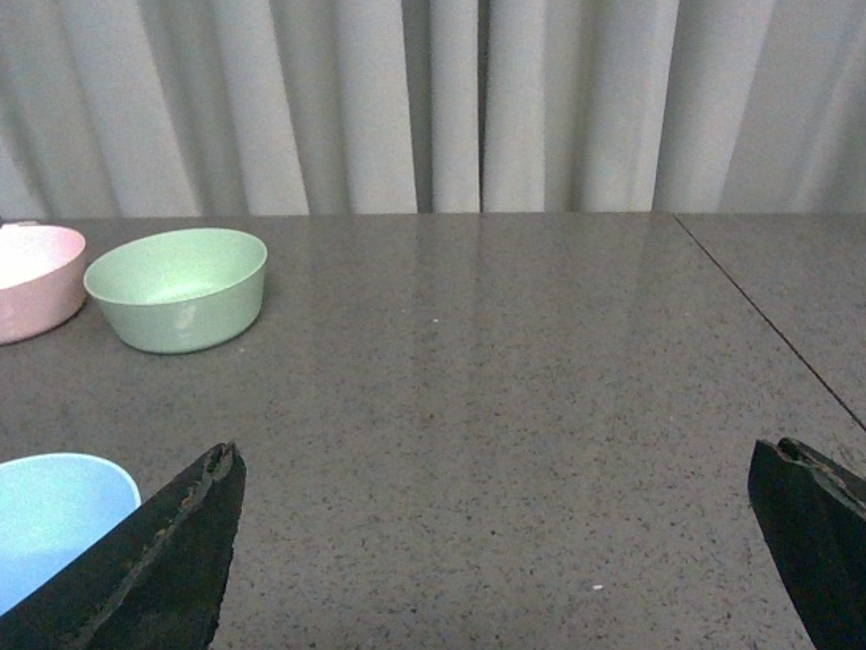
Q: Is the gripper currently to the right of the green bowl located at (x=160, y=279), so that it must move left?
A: yes
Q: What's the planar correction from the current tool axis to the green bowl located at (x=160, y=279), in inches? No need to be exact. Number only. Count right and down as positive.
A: -8, 6
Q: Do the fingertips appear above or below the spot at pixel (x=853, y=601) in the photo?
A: above
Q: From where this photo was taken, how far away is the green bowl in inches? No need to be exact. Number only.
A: 19
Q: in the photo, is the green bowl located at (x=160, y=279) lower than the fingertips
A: no
